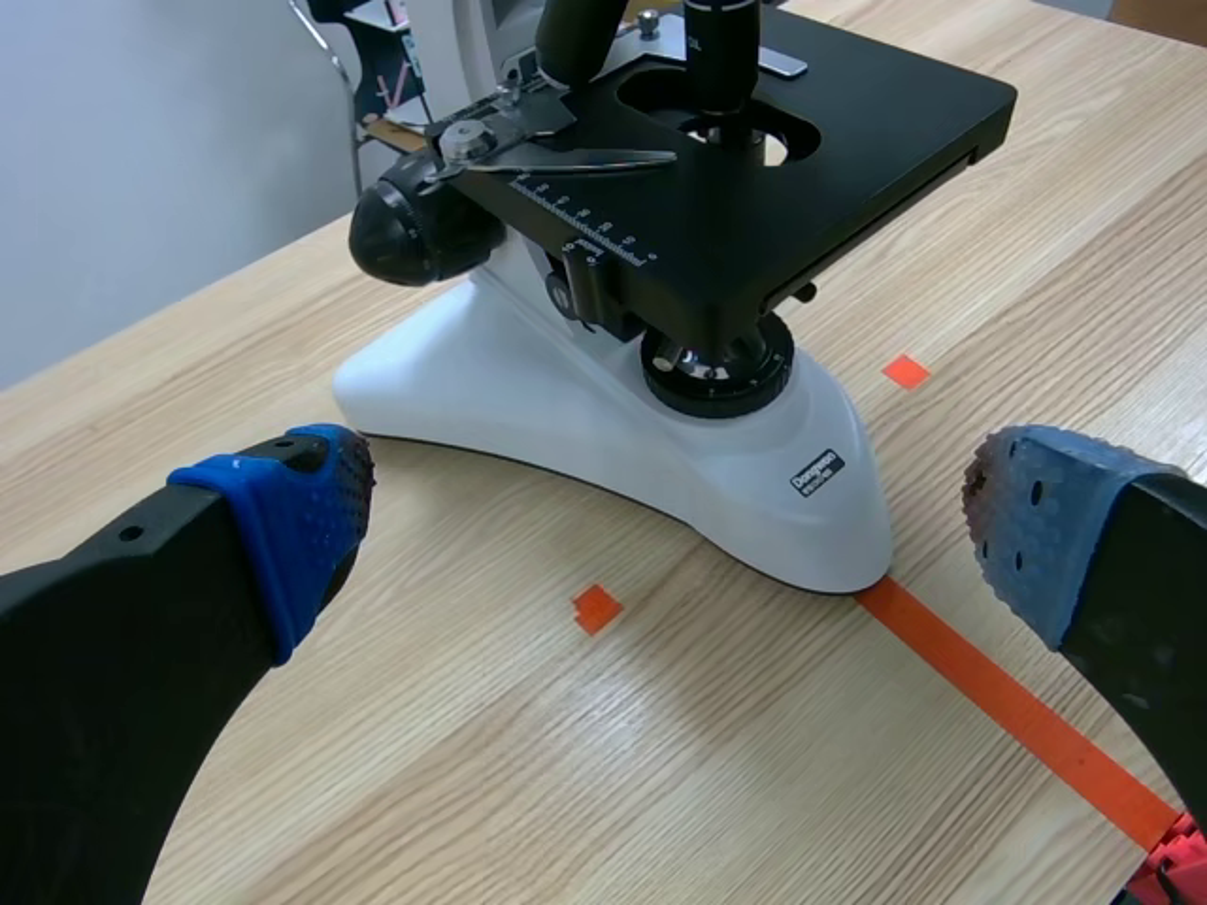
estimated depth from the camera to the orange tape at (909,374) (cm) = 40.2
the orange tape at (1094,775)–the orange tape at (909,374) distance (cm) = 21.0
